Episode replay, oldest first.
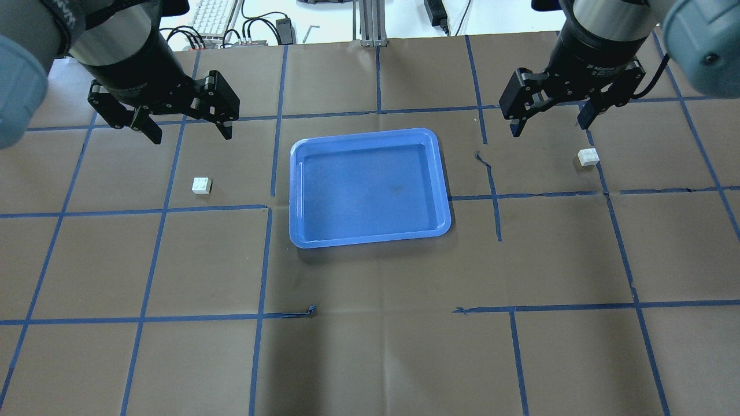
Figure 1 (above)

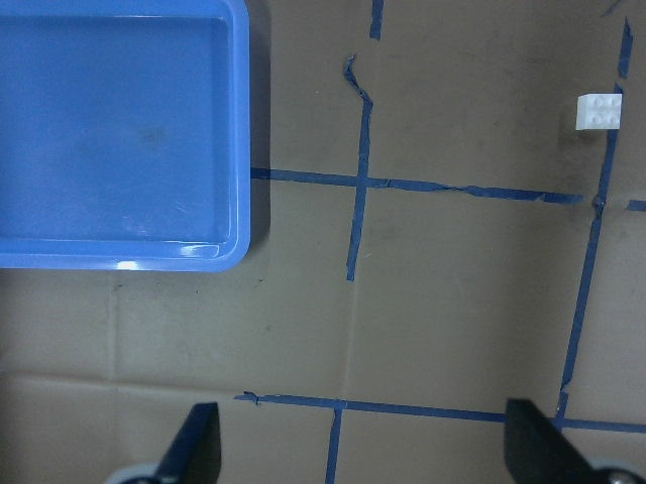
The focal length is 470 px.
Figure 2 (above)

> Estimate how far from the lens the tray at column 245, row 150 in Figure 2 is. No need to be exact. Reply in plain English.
The distance between the lens and the tray at column 245, row 150 in Figure 2 is 0.43 m.
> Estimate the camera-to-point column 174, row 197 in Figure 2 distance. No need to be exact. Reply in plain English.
Point column 174, row 197 in Figure 2 appears at a camera distance of 0.47 m.
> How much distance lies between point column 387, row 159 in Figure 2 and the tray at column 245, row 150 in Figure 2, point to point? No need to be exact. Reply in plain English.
The straight-line distance between point column 387, row 159 in Figure 2 and the tray at column 245, row 150 in Figure 2 is 0.14 m.
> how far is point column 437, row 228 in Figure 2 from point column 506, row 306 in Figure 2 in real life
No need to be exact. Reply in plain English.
Going straight from point column 506, row 306 in Figure 2 to point column 437, row 228 in Figure 2 covers 0.11 m.
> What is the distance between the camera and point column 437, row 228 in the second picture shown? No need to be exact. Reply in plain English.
Relative to the camera, point column 437, row 228 in the second picture shown sits at a depth of 0.47 m.
